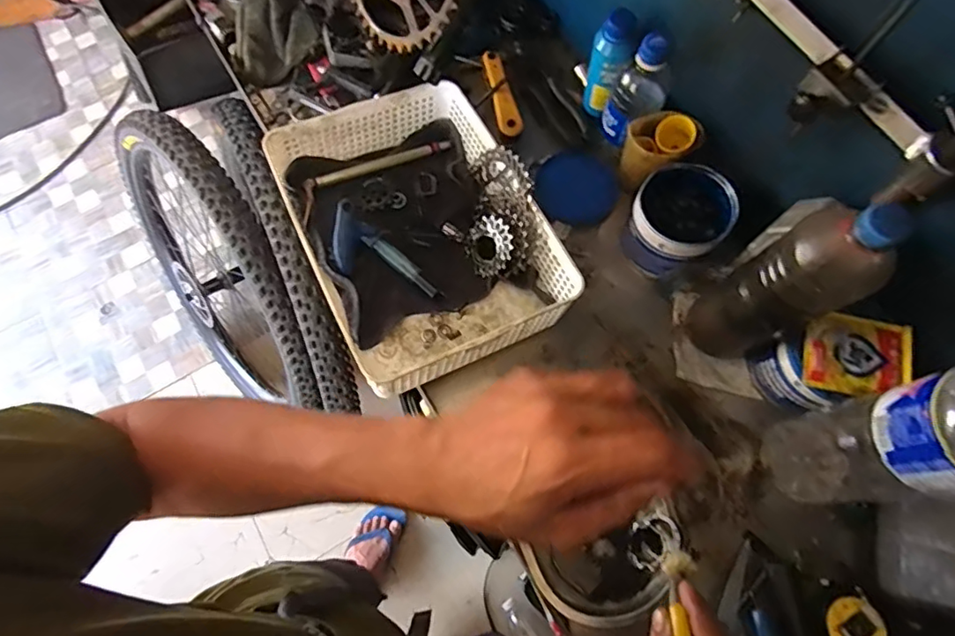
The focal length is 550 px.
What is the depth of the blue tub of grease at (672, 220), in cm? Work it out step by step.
Opposite edges: (632, 262), (721, 174)
True size ≈ 14.0 cm
Size in pixels = √((721 − 632)² + (262 − 174)²) = 125 px
Distance from the camera = focal length × true size / size in pixels = 550 × 14.0 / 125 = 61.6 cm
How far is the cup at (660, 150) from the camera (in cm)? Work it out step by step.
Opposite edges: (620, 177), (700, 123)
True size ≈ 11.4 cm
Size in pixels = √((700 − 620)² + (177 − 123)²) = 97 px
Distance from the camera = focal length × true size / size in pixels = 550 × 11.4 / 97 = 64.6 cm
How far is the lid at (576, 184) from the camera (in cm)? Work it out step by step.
Opposite edges: (533, 188), (620, 189)
True size ≈ 11.0 cm
Size in pixels = √((620 − 533)² + (189 − 188)²) = 87 px
Distance from the camera = focal length × true size / size in pixels = 550 × 11.0 / 87 = 69.5 cm
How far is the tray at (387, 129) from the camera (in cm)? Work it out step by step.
Opposite edges: (364, 100), (484, 358)
True size ≈ 32.6 cm
Size in pixels = √((484 − 364)² + (358 − 100)²) = 285 px
Distance from the camera = focal length × true size / size in pixels = 550 × 32.6 / 285 = 62.9 cm
